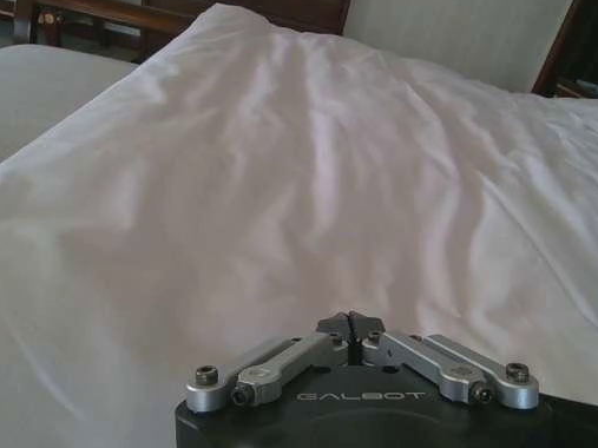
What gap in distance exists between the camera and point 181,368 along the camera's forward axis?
0.773ft

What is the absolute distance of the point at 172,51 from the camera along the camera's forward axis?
28.97 inches

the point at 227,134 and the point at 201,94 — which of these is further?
the point at 201,94

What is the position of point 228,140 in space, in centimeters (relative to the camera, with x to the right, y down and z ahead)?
(-7.3, -8.7, 49.0)

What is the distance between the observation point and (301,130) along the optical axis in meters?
0.59

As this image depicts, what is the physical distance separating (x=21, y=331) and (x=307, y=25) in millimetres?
2789

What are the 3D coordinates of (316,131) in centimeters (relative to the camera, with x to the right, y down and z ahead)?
(2.3, -11.8, 59.5)

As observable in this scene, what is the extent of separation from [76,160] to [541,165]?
622 millimetres

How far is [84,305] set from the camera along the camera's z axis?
23.8 cm

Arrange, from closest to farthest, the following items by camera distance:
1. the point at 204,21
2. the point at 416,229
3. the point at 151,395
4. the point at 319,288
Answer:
the point at 151,395 → the point at 319,288 → the point at 416,229 → the point at 204,21

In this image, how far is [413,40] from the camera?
10.589 ft

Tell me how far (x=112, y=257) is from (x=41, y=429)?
0.11 meters

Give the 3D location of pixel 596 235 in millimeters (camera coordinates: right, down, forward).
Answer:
(339, 13, 513)

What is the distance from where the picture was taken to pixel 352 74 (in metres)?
0.93

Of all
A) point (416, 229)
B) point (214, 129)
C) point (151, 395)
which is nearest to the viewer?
point (151, 395)

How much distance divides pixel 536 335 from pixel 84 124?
0.41 m

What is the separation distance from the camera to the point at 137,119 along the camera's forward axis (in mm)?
455

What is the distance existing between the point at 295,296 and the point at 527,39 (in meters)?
3.59

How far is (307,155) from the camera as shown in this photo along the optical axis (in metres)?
0.53

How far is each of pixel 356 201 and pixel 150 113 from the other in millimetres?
226

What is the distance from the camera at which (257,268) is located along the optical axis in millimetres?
332

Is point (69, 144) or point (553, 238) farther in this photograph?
point (553, 238)

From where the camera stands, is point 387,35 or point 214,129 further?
point 387,35
